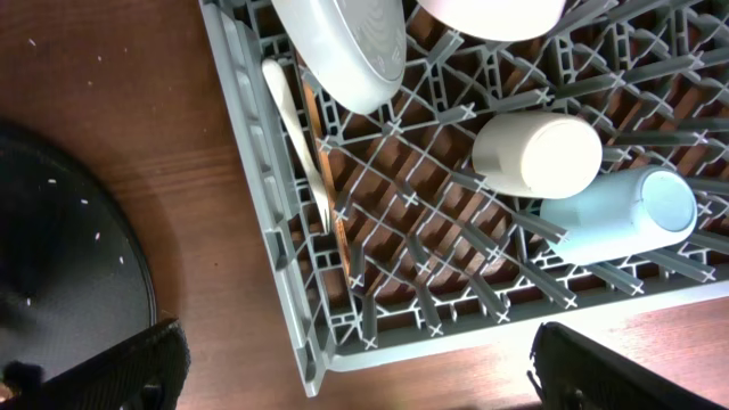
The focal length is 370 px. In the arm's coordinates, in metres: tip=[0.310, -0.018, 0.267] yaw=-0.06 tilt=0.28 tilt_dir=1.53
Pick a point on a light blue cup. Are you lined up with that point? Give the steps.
Light blue cup: pixel (629, 216)
Spot straight below the gripper: (364, 198)
Error right in the image: about 0.185 m
Error up in the image: about 0.002 m
Image right, in the arm's axes = (cos(yaw), sin(yaw)) = (cos(-0.06), sin(-0.06)) = (0.998, -0.060)
Image up, in the arm's axes = (-sin(yaw), cos(yaw)) = (0.060, 0.998)
Move = error right * image right + error up * image up = 0.185 * (0.998, -0.060) + 0.002 * (0.060, 0.998) = (0.185, -0.009) m
Target = tip + move = (0.310, -0.018) + (0.185, -0.009) = (0.495, -0.027) m
Distance to move = sqrt(0.185^2 + (-0.009)^2) = 0.185 m
Lined up (within 0.02 m)? 0.185 >= 0.02, so no
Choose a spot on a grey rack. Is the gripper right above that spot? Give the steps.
Grey rack: pixel (652, 58)
Spot straight below the gripper: (364, 198)
Error right in the image: about 0.258 m
Error up in the image: about 0.130 m
Image right, in the arm's axes = (cos(yaw), sin(yaw)) = (cos(-0.06), sin(-0.06)) = (0.998, -0.060)
Image up, in the arm's axes = (-sin(yaw), cos(yaw)) = (0.060, 0.998)
Move = error right * image right + error up * image up = 0.258 * (0.998, -0.060) + 0.130 * (0.060, 0.998) = (0.265, 0.114) m
Target = tip + move = (0.310, -0.018) + (0.265, 0.114) = (0.575, 0.096) m
Distance to move = sqrt(0.265^2 + 0.114^2) = 0.288 m
Lined up (within 0.02 m)? 0.288 >= 0.02, so no
